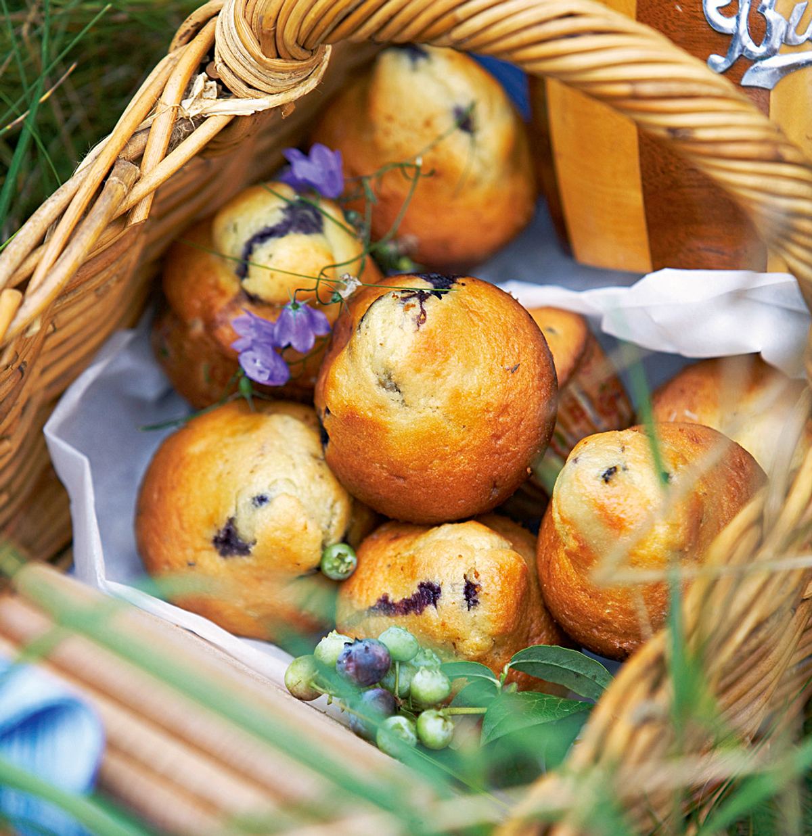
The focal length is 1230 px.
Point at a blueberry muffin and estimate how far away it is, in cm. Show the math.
Location: (434, 397)
Opposite edges: (411, 521), (457, 276)
Span in pixels = sqrt((457 - 411)^2 + (521 - 276)^2) = 249 px
Actual span: about 7.3 cm
Depth = focal length * actual span / span in pixels = 1230 * 7.3 / 249 = 36.1 cm
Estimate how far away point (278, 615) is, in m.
0.397
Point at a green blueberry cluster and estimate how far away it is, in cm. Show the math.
Location: (380, 687)
Opposite edges: (298, 657), (453, 721)
Span in pixels = sqrt((453 - 298)^2 + (721 - 657)^2) = 168 px
Actual span: about 4.5 cm
Depth = focal length * actual span / span in pixels = 1230 * 4.5 / 168 = 32.9 cm
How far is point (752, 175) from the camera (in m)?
0.328
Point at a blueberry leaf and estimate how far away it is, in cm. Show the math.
Location: (527, 712)
Opposite edges: (482, 721), (591, 703)
Span in pixels = sqrt((591 - 482)^2 + (721 - 703)^2) = 110 px
Actual span: about 3.0 cm
Depth = focal length * actual span / span in pixels = 1230 * 3.0 / 110 = 33.5 cm
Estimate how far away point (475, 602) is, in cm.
35.4
